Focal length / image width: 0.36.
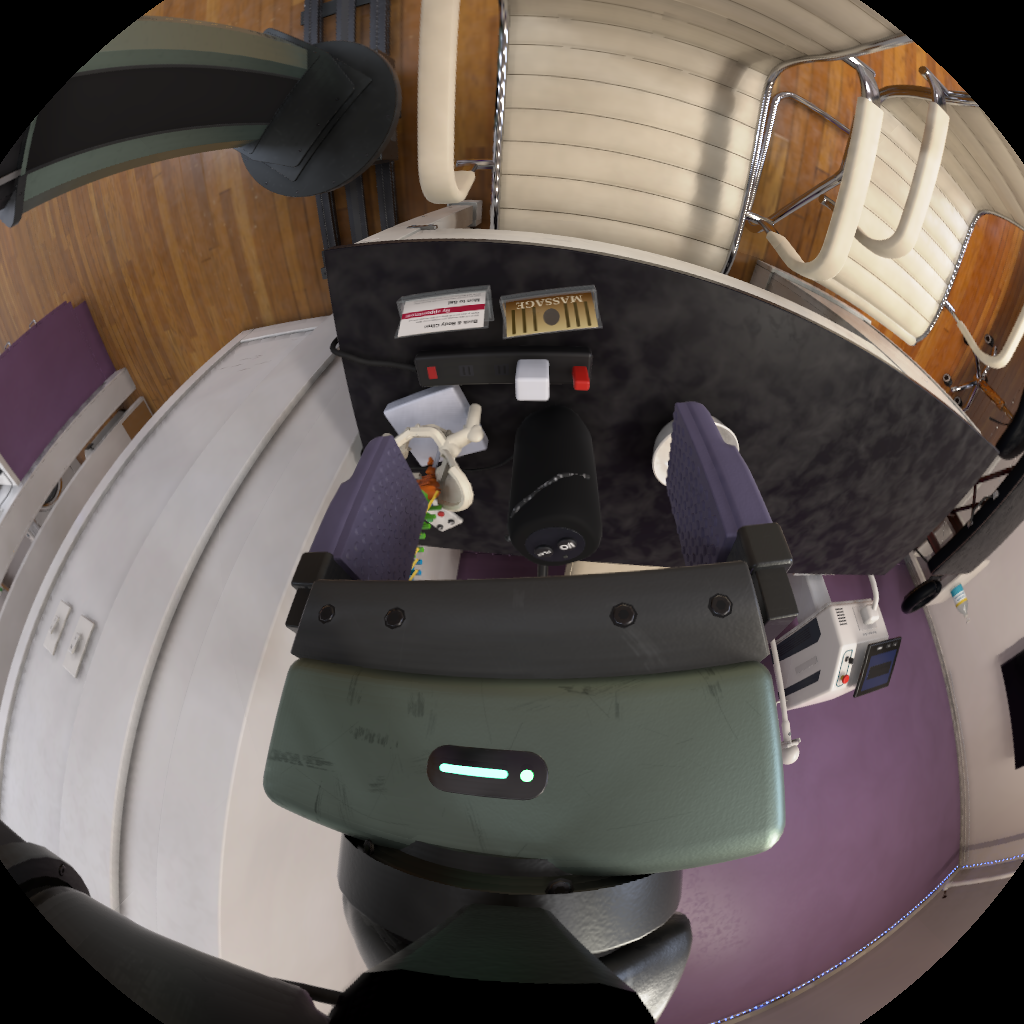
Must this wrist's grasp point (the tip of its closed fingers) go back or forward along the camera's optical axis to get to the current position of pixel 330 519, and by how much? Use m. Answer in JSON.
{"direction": "back", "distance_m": 0.028}

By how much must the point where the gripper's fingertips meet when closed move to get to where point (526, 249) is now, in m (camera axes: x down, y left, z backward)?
(-0.239, -0.006, -0.174)

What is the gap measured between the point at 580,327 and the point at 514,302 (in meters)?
0.078

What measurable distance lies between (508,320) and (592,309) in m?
0.085

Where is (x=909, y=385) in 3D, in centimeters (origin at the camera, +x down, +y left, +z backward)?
(-19.6, -61.7, -31.5)

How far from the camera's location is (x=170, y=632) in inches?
14.69

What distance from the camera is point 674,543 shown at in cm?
66.0

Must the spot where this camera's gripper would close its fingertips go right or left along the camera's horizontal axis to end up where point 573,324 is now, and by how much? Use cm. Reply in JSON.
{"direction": "right", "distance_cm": 5.1}

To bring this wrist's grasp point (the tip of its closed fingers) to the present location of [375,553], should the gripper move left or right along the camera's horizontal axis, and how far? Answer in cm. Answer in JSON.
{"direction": "left", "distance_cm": 5.0}

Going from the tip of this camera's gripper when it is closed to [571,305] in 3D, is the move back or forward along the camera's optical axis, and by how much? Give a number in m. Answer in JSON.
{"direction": "forward", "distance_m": 0.201}

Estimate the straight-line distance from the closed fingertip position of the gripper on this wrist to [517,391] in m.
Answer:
0.256

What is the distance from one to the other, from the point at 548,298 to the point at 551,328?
0.042m

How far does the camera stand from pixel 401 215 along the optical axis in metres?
0.809

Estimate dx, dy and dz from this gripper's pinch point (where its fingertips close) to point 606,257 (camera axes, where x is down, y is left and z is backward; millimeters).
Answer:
(-233, -86, -173)

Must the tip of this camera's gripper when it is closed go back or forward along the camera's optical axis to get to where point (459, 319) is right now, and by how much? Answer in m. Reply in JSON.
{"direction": "forward", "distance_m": 0.205}

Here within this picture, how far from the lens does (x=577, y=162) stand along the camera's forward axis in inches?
16.21

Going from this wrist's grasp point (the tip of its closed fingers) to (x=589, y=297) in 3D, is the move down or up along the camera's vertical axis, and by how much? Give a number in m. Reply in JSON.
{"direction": "up", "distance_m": 0.197}

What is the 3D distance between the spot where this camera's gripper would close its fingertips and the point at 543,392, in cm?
25.5

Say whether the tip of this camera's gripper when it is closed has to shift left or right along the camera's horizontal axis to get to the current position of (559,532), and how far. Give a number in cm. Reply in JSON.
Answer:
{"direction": "right", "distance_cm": 3.7}

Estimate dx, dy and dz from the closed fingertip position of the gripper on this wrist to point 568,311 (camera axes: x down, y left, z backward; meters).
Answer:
(-0.179, -0.048, -0.200)
